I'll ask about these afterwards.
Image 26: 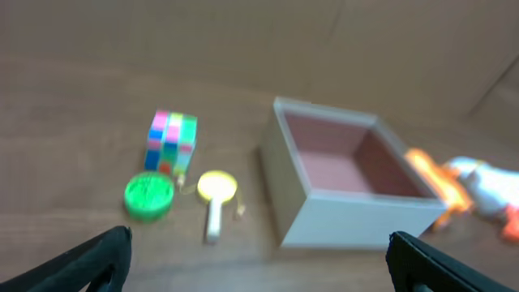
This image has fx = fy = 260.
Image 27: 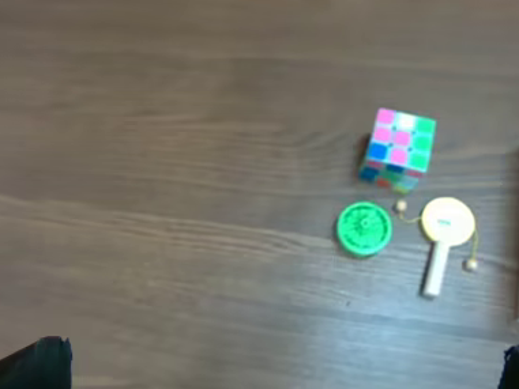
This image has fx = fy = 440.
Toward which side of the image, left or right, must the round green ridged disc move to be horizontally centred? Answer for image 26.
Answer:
Right.
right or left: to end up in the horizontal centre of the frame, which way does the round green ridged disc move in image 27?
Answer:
Left.
